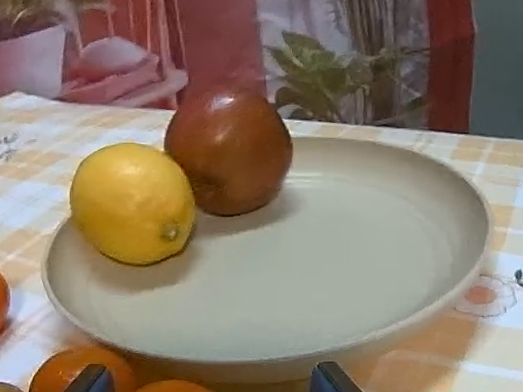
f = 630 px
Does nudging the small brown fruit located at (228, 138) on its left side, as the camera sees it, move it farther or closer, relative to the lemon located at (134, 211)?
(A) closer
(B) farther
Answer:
B
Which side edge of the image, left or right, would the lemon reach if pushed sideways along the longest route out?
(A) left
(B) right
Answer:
B
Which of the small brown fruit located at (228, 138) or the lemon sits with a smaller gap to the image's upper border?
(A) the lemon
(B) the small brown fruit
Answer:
B
